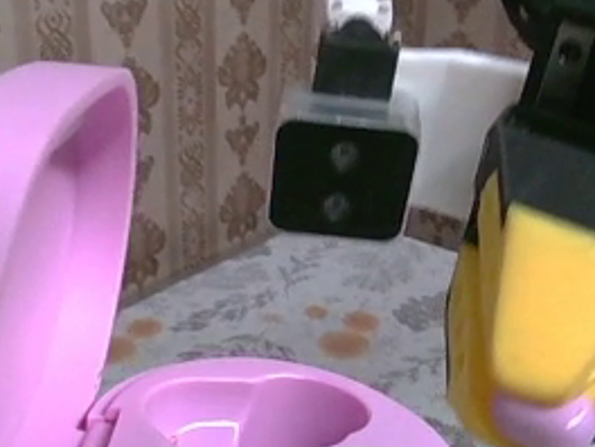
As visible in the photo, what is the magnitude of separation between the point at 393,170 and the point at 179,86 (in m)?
0.543

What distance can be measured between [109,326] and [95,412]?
0.039 feet

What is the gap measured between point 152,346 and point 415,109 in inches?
18.10

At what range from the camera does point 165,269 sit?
81.7 centimetres

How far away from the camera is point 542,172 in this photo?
7.81 inches

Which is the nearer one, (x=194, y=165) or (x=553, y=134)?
(x=553, y=134)

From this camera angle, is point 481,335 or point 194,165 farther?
point 194,165

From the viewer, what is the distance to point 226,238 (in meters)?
0.877

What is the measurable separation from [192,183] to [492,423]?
2.146 feet

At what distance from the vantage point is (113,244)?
0.326 feet

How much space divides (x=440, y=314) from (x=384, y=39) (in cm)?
50.7

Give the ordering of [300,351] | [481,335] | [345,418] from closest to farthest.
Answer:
[345,418] < [481,335] < [300,351]

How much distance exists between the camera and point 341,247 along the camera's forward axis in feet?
2.804

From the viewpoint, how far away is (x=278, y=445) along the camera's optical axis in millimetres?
102

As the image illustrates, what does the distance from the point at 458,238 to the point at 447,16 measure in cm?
22.2

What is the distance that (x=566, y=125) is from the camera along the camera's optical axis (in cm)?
22.4

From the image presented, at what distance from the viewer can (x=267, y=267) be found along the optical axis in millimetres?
811

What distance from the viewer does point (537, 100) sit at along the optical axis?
23.4 cm

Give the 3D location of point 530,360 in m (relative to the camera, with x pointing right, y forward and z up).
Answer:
(0.046, 0.176, -0.027)

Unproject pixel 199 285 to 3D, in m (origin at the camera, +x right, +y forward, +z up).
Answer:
(-0.087, 0.772, -0.055)

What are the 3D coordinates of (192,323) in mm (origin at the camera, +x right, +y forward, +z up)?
(-86, 707, -82)

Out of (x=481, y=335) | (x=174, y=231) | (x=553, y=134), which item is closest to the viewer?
(x=481, y=335)
